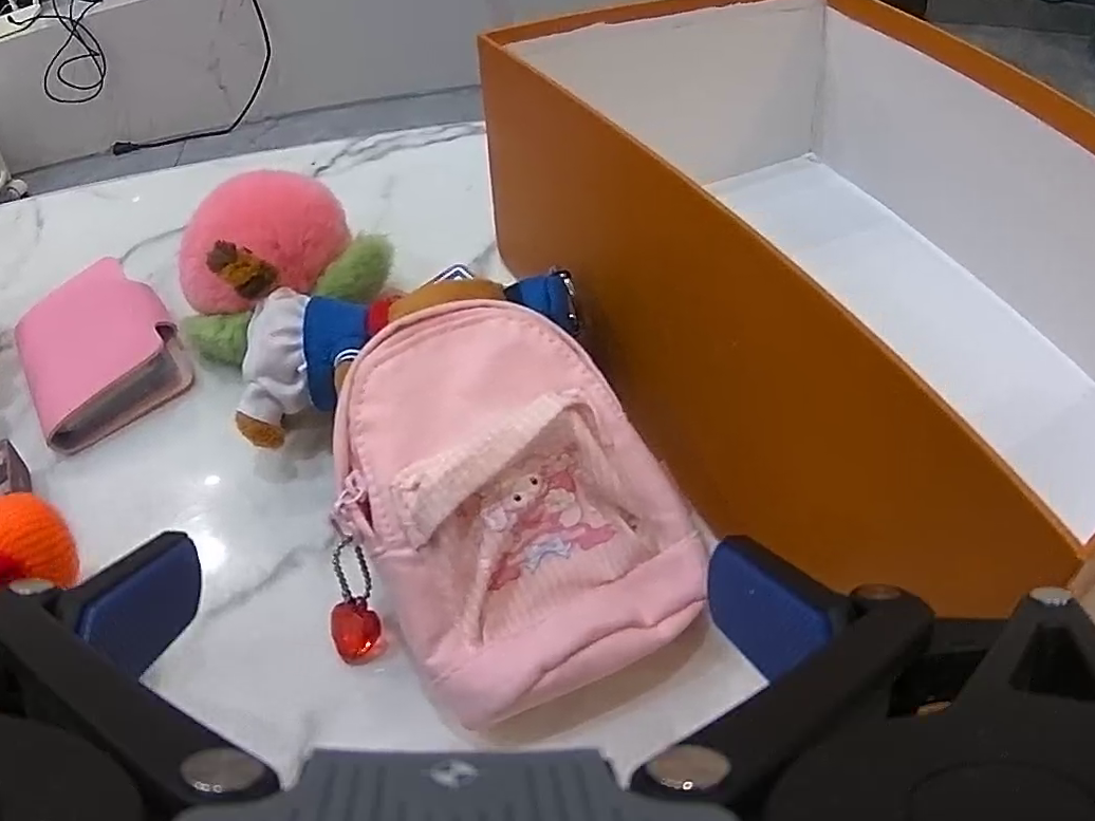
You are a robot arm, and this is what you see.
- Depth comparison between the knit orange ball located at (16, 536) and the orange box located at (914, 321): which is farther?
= orange box
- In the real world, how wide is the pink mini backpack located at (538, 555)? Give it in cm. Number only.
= 8.4
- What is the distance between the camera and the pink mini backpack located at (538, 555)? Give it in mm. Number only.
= 223
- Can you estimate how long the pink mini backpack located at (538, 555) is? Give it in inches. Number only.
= 4.8
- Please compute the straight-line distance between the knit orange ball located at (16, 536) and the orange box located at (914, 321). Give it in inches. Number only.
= 15.1
